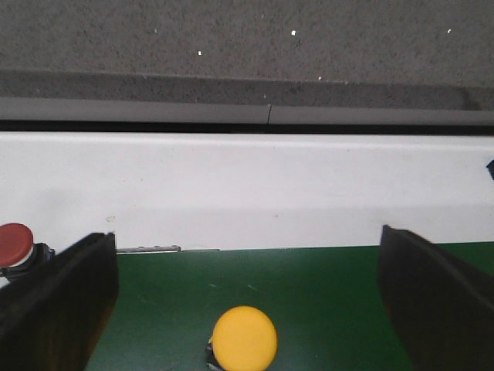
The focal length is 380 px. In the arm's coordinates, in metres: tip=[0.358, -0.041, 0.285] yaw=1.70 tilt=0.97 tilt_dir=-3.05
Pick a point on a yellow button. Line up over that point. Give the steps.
Yellow button: at (244, 340)
Going straight down, the gripper lands at: (228, 341)
Offset right in the image ≈ 0.008 m
Offset up in the image ≈ 0.000 m
Image right, in the arm's axes = (cos(yaw), sin(yaw)) = (cos(1.70), sin(1.70)) = (-0.129, 0.992)
Image up, in the arm's axes = (-sin(yaw), cos(yaw)) = (-0.992, -0.129)
Move = offset right · image right + offset up · image up = 0.008 · (-0.129, 0.992) + 0.000 · (-0.992, -0.129) = (-0.001, 0.008) m
New position = tip + move = (0.358, -0.041) + (-0.001, 0.008) = (0.357, -0.033) m
Length of the move = √((-0.001)² + 0.008²) = 0.008 m
Lined up to begin with (within 0.02 m)? 0.008 < 0.02, so yes
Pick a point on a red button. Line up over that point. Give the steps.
Red button: at (16, 236)
Going straight down, the gripper lands at: (228, 341)
Offset right in the image ≈ -0.172 m
Offset up in the image ≈ 0.093 m
Image right, in the arm's axes = (cos(yaw), sin(yaw)) = (cos(1.70), sin(1.70)) = (-0.129, 0.992)
Image up, in the arm's axes = (-sin(yaw), cos(yaw)) = (-0.992, -0.129)
Move = offset right · image right + offset up · image up = -0.172 · (-0.129, 0.992) + 0.093 · (-0.992, -0.129) = (-0.070, -0.183) m
New position = tip + move = (0.358, -0.041) + (-0.070, -0.183) = (0.288, -0.224) m
Length of the move = √((-0.070)² + (-0.183)²) = 0.196 m
Lined up to begin with (within 0.02 m)? 0.196 ≥ 0.02, so no
